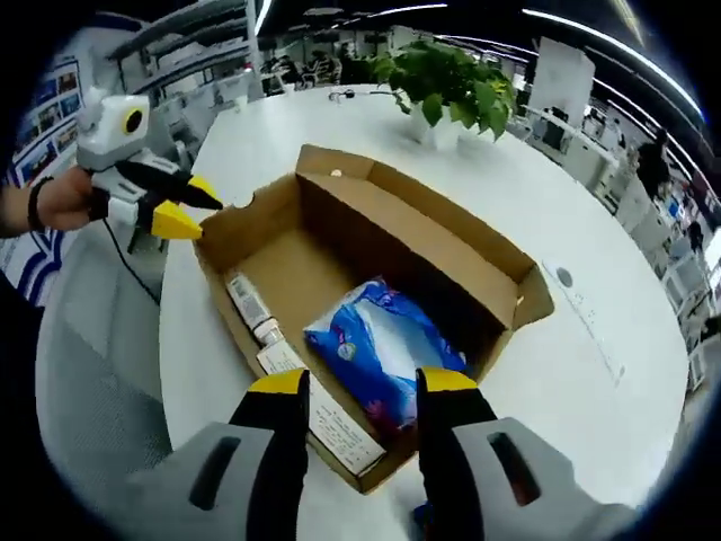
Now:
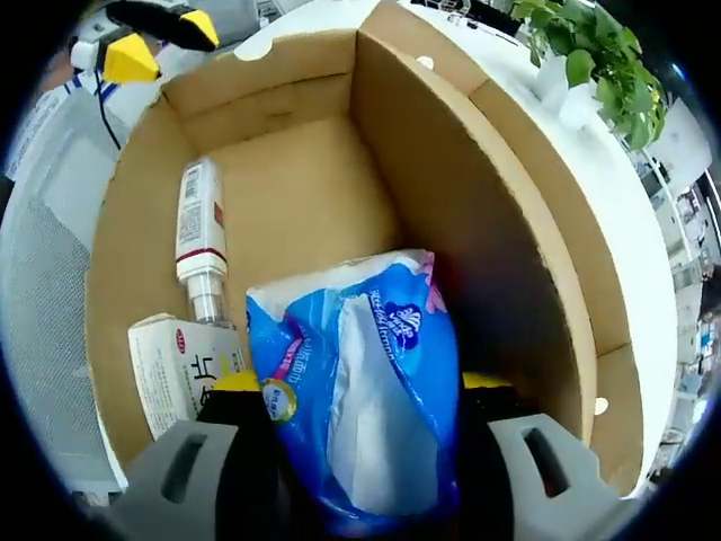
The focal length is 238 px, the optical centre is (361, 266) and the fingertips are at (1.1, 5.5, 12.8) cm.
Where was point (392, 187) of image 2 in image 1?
[346, 256]
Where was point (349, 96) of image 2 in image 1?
[300, 210]
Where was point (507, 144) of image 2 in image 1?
[403, 201]
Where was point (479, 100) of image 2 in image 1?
[375, 178]
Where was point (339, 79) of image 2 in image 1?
[293, 203]
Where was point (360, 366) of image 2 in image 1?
[373, 323]
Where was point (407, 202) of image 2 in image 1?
[356, 260]
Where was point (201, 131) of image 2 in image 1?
[222, 258]
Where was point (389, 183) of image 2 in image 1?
[343, 253]
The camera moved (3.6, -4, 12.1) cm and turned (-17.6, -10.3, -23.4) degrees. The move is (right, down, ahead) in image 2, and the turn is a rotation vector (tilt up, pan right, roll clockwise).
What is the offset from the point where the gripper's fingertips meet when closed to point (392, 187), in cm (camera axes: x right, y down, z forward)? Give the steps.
In image 1: (346, 256)
Lens distortion: too large to triangulate
Estimated depth ≈ 14.6 cm
Right of the camera ≈ 2.0 cm
Down from the camera ≈ -5.1 cm
Offset = (right, down, depth) - fingertips = (2.0, -5.1, 14.6) - (1.1, 5.5, 12.8) = (0.9, -10.6, 1.8) cm
Between the fingers? no
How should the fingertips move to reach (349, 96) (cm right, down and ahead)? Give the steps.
In image 1: (300, 210)
Lens distortion: large, but it has little effect on this depth
Without the rotation = (300, 210) rotated by (17.6, 10.3, 23.4) degrees = (384, 114)
Disparity in x = 384 - 349 = 35 px
Pixels from centre = 384 - 361 = 23 px
Depth = (focal length * move right - pixels from centre * move ahead) / disparity = (238 * 3.6 - 23 * 12.1) / 35 = (856.8 - 278.3) / 35 = 578.5 / 35 = 16.5 cm
Right of the camera ≈ -1.0 cm
Down from the camera ≈ -14.5 cm
Offset = (right, down, depth) - fingertips = (-1.0, -14.5, 16.5) - (1.1, 5.5, 12.8) = (-2.1, -20.0, 3.7) cm
Between the fingers? no
